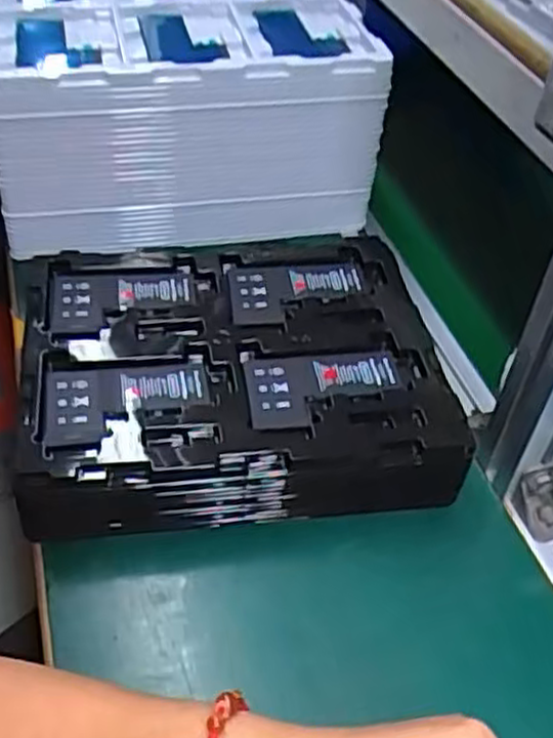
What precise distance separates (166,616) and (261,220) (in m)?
0.378

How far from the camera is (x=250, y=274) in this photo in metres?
0.594

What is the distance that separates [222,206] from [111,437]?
28.4cm

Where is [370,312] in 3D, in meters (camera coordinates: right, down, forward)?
(0.067, -0.041, 0.570)

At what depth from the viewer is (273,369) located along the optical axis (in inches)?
20.54

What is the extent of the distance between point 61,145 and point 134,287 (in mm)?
141

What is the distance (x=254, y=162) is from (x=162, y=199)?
8.4 cm

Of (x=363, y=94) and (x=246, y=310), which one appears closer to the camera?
(x=246, y=310)

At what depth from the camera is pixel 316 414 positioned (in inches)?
19.58

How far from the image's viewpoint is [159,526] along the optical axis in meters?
0.485

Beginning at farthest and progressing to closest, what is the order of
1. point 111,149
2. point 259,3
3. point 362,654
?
1. point 259,3
2. point 111,149
3. point 362,654

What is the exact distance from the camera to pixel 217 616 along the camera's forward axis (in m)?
0.452

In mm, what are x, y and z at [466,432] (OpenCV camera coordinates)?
(116, 39, 487)

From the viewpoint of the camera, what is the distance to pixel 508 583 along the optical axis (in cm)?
49.0

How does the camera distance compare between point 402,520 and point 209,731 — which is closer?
point 209,731

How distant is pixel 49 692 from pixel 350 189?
493mm

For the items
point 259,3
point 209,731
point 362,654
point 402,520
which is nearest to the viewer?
point 209,731

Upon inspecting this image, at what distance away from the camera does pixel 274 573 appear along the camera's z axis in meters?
0.478

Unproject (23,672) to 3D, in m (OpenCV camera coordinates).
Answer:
(-0.123, 0.147, 0.374)

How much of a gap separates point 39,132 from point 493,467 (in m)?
0.420

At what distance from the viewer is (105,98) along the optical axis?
1.972 ft

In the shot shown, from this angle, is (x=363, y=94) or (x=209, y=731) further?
(x=363, y=94)

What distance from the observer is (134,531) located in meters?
0.485
